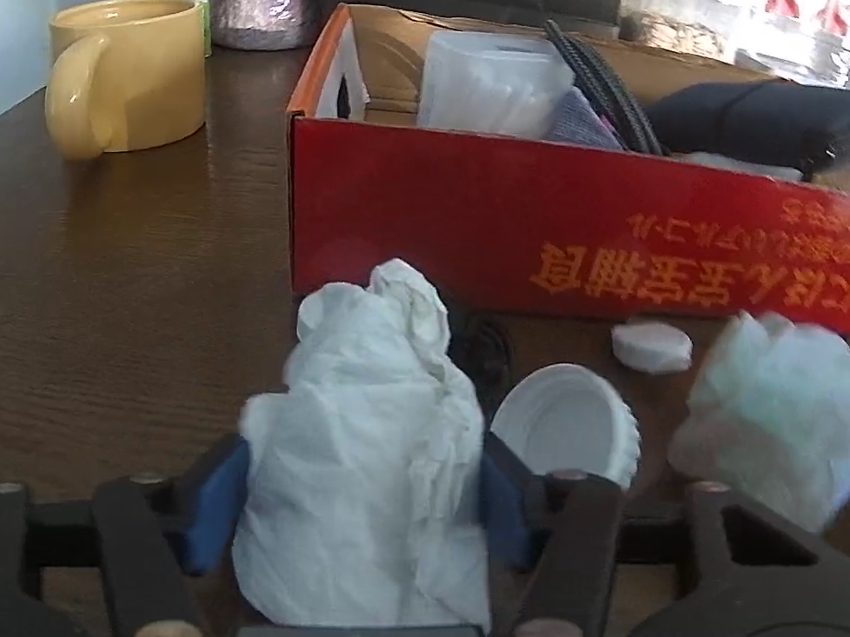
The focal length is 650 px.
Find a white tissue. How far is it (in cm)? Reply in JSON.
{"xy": [357, 522], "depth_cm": 11.8}
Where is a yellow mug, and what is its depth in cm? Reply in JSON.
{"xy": [126, 87], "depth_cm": 32.6}
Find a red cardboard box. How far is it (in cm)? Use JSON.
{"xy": [512, 224], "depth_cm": 21.5}
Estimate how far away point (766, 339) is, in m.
0.151
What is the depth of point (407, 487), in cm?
12.1
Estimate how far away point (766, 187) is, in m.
0.198
